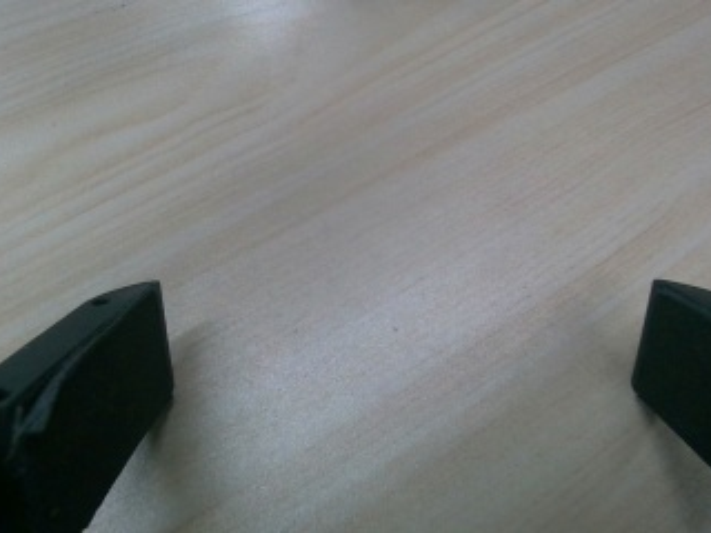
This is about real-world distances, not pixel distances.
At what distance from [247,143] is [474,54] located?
0.073 m

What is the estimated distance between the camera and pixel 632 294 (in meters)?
0.109

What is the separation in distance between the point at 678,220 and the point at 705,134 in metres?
0.032

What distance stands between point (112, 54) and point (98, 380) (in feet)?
0.381

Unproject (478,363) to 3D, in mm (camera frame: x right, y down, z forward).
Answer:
(26, 21, 102)

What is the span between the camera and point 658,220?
11.8cm

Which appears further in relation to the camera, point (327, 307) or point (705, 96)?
point (705, 96)

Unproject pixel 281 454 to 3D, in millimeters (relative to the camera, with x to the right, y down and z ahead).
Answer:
(-15, 37, 95)

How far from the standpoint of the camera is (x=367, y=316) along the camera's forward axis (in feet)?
0.351

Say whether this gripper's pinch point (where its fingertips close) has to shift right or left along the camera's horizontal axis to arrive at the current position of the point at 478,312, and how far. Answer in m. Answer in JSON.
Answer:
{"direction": "right", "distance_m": 0.018}

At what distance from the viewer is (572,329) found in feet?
0.346

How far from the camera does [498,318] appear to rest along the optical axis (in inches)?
4.20

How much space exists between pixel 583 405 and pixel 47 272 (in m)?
0.122

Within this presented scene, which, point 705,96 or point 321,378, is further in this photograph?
point 705,96

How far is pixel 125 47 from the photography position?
0.472 ft

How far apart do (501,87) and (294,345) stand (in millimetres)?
93

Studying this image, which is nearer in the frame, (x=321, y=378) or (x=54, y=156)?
(x=321, y=378)

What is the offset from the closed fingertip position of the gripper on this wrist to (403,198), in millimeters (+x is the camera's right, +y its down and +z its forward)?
(3, -24, 7)

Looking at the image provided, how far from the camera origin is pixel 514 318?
107 mm

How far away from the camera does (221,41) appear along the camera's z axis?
5.72 inches

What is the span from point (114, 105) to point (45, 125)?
0.019 m

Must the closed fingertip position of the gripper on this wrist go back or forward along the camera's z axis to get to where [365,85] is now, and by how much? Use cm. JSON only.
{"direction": "forward", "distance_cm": 2.4}

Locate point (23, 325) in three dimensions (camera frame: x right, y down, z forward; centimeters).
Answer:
(-7.4, 1.3, 10.6)

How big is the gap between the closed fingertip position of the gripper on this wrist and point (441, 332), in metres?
0.014

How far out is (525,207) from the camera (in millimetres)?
120
